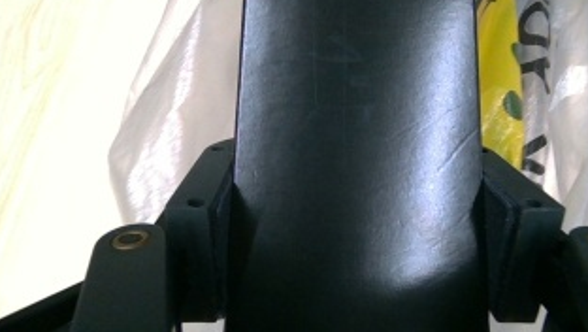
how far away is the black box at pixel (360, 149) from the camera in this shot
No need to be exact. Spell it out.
nine centimetres
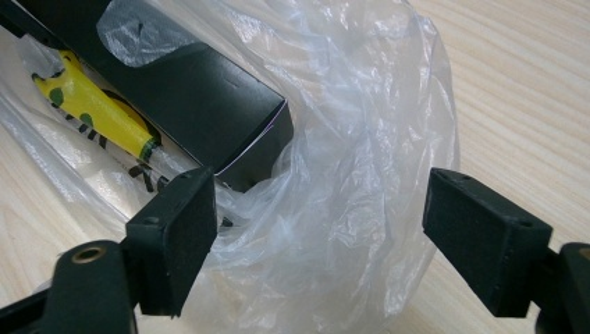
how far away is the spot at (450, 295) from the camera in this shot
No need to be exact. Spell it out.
fifteen centimetres
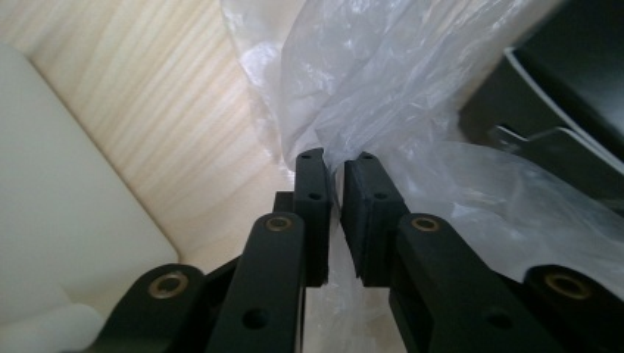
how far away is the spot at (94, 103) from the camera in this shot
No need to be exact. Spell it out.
fifteen centimetres
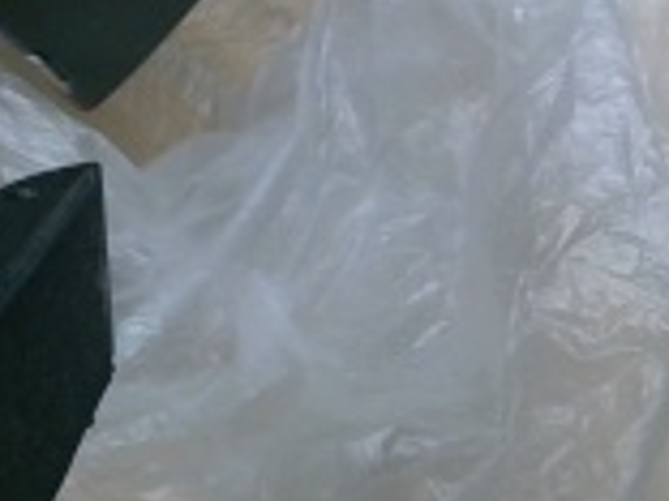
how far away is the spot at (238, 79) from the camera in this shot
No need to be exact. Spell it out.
eighteen centimetres
